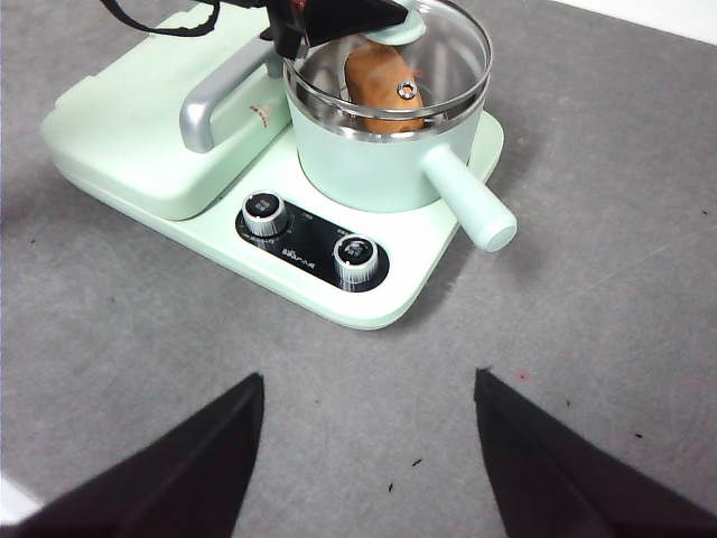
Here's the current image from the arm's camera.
Question: What distance along the pointing axis separates the jaws from the lid at (401, 81) (cm)? Digits only.
Answer: 29.5

Question: Would a move to the left bring the gripper in line with the lid at (401, 81)? Answer yes or no.
Answer: no

Question: Sideways adjustment for the orange-brown cracked potato (cm)?
Answer: 0.5 to the right

Question: If the gripper moves 70 cm in the direction it points, is it still short of the orange-brown cracked potato, or not? Answer yes or no.
Answer: no

Question: How far is the orange-brown cracked potato displaced vertically from the end effector's aim, in the end effector frame (cm)?
Answer: 7.3 up

